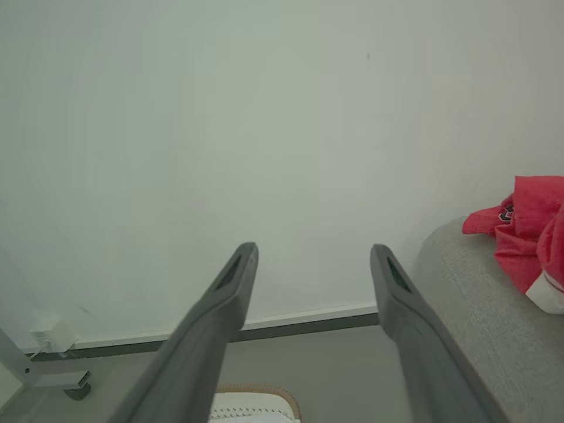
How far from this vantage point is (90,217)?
704 mm

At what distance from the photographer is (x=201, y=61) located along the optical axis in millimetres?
526

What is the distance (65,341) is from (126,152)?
65.1cm

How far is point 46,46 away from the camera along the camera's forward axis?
567 mm

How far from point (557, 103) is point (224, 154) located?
59.9cm

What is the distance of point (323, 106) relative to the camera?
0.51 metres

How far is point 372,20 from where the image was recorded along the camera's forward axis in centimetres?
45.0

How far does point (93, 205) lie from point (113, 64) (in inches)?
12.16

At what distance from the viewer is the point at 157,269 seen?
734 mm

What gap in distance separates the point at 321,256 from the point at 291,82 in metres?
0.35

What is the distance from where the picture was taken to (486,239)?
0.33 metres

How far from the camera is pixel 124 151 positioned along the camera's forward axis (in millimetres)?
622

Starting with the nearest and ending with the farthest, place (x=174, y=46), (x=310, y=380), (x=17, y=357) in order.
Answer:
(x=174, y=46) < (x=310, y=380) < (x=17, y=357)

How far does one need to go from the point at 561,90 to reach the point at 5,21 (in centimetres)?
97.8

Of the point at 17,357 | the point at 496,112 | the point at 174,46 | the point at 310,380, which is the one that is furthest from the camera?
the point at 17,357

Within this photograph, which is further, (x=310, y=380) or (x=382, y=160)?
(x=310, y=380)

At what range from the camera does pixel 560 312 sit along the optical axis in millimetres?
203

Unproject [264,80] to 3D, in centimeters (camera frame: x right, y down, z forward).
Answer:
(-3.1, -22.5, 51.7)

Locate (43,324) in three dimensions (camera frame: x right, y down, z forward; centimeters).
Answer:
(-69.9, 33.2, 87.0)

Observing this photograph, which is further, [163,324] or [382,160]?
[163,324]

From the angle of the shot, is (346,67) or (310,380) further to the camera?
(310,380)

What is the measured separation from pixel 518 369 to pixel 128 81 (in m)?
0.70

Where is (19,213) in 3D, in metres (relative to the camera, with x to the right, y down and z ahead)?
(-0.631, 0.006, 0.741)
